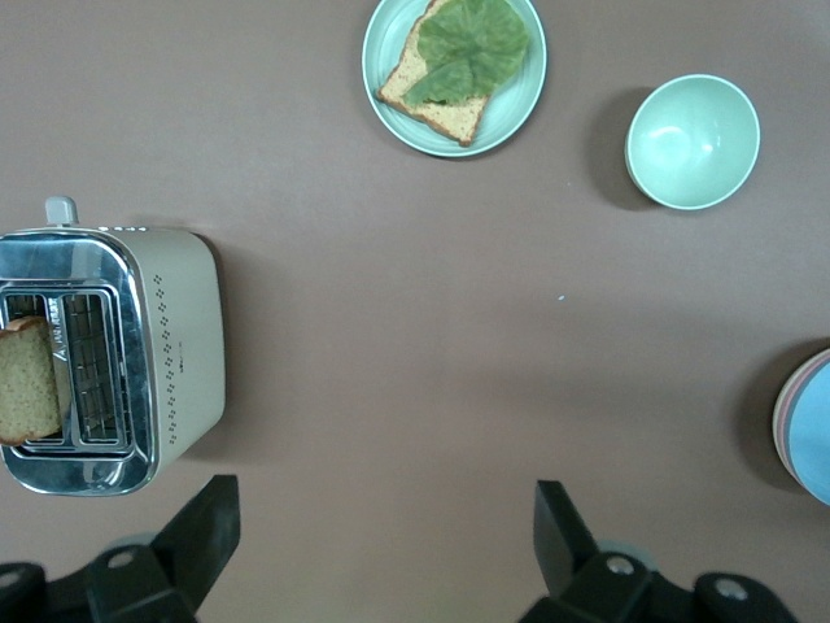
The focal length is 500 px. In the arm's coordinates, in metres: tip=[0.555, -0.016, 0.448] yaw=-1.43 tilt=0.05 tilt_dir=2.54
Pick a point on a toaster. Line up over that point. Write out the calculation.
Toaster: at (125, 295)
Spot straight below the gripper: (423, 321)
Error right in the image ≈ -0.256 m
Error up in the image ≈ 0.052 m
Image right, in the arm's axes = (cos(yaw), sin(yaw)) = (cos(-1.43), sin(-1.43)) = (0.140, -0.990)
Image up, in the arm's axes = (-sin(yaw), cos(yaw)) = (0.990, 0.140)
Move = error right · image right + error up · image up = -0.256 · (0.140, -0.990) + 0.052 · (0.990, 0.140) = (0.016, 0.261) m
Goal = tip + move = (0.555, -0.016) + (0.016, 0.261) = (0.571, 0.245) m
Distance to move = √(0.016² + 0.261²) = 0.261 m
Lined up before moving (within 0.02 m)? 0.261 ≥ 0.02, so no
